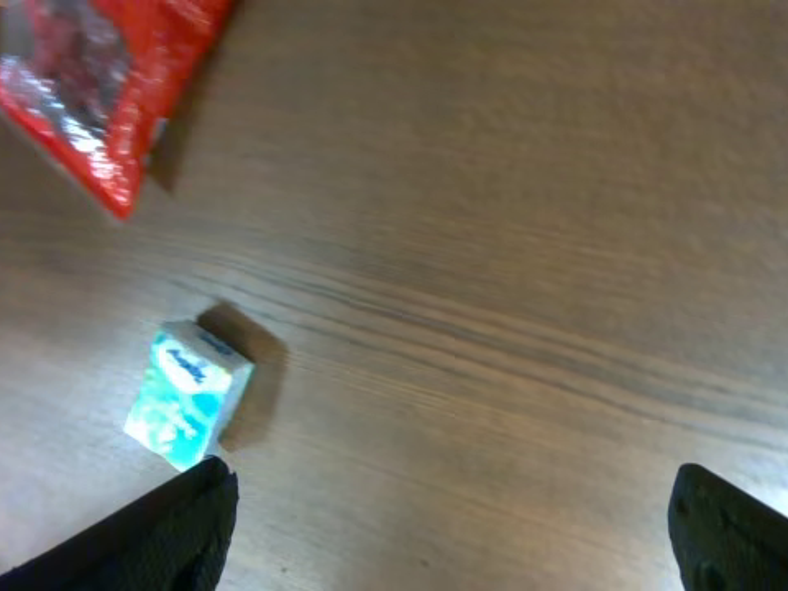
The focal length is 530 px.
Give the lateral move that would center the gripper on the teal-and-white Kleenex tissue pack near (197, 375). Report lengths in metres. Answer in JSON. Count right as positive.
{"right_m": -0.138}
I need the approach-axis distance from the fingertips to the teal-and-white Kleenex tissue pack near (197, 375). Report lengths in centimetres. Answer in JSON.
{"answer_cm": 17.1}
